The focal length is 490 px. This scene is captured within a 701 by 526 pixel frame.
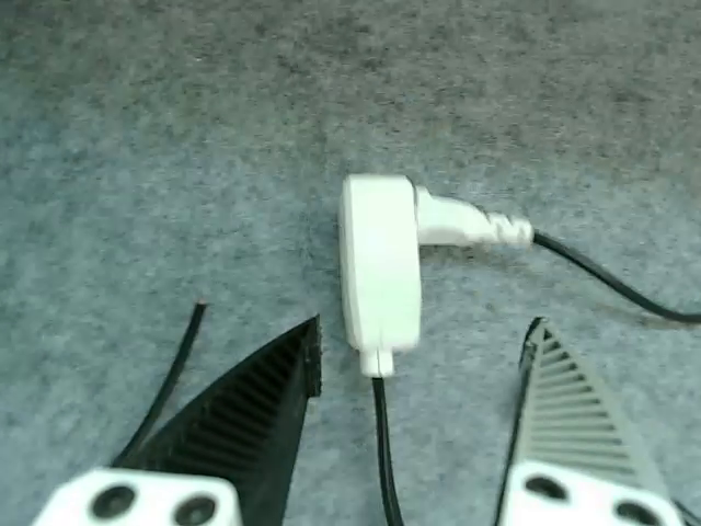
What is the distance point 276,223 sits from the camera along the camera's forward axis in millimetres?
198

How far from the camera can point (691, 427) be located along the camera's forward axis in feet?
0.64

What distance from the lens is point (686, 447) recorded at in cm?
19.2

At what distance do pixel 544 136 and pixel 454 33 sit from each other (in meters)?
0.06

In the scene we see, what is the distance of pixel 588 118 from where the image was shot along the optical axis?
0.22 m

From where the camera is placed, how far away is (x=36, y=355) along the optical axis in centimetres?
18.4

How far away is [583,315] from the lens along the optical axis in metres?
0.20

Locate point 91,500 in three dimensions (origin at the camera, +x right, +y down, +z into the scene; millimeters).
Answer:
(-38, 34, 72)

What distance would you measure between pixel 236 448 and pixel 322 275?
0.11m

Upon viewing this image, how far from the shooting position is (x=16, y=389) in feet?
0.59

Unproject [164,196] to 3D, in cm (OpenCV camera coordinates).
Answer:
(-7.5, -2.8, 19.9)

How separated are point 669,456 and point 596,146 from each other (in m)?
0.13

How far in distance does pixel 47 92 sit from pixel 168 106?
0.05 meters

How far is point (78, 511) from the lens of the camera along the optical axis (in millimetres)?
70

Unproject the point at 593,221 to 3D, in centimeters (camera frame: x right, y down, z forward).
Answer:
(10.1, -1.8, 20.8)

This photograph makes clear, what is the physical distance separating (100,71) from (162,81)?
0.086 feet

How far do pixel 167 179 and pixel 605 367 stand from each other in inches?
7.51

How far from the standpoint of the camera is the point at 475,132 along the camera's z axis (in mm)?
214
